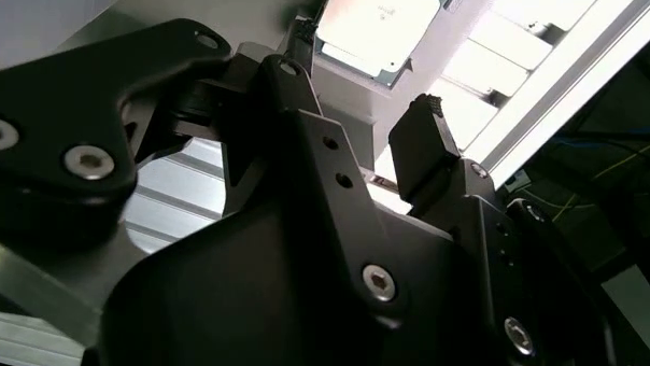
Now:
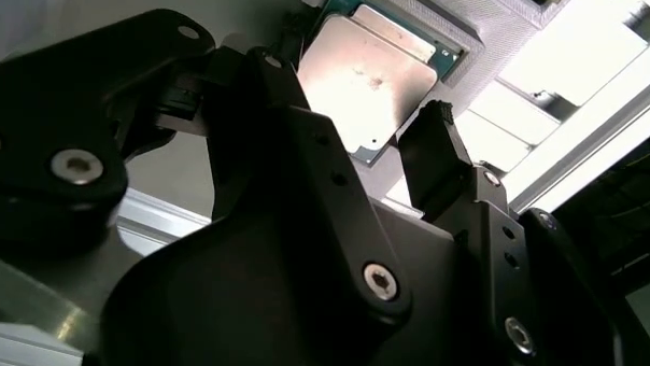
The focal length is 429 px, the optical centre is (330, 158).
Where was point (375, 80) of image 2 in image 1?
[388, 11]
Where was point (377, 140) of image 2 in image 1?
[394, 63]
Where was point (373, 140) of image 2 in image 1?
[392, 63]
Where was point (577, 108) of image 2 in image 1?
[565, 33]
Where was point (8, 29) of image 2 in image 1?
out of view
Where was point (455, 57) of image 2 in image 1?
out of view
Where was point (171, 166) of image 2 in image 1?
hidden
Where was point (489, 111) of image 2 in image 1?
[487, 39]
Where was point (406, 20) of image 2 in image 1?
out of view
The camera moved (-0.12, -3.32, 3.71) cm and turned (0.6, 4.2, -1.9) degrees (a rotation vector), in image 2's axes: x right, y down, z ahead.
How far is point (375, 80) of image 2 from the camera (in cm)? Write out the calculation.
Match in image 1: (388, 11)
Lens distortion: small
Corrected for the turn = (388, 11) rotated by (-0.6, -4.2, 1.9) degrees = (361, 19)
Shift in y = 19 - 80 = -61 px
Pixels from centre = 19 - 158 = -139 px
Depth = (focal length × move down - pixels from centre × move ahead) / shift = (429 × (-3.32) - (-139) × 3.71) / (-61) = (-1424.28 - (-515.69)) / (-61) = -908.59 / (-61) = 14.9 cm
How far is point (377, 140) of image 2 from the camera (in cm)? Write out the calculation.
Match in image 1: (394, 63)
Lens distortion: small
Corrected for the turn = (394, 63) rotated by (-0.6, -4.2, 1.9) degrees = (365, 70)
Shift in y = 70 - 140 = -70 px
Pixels from centre = 70 - 158 = -88 px
Depth = (focal length × move down - pixels from centre × move ahead) / shift = (429 × (-3.32) - (-88) × 3.71) / (-70) = (-1424.28 - (-326.48)) / (-70) = -1097.8 / (-70) = 15.7 cm
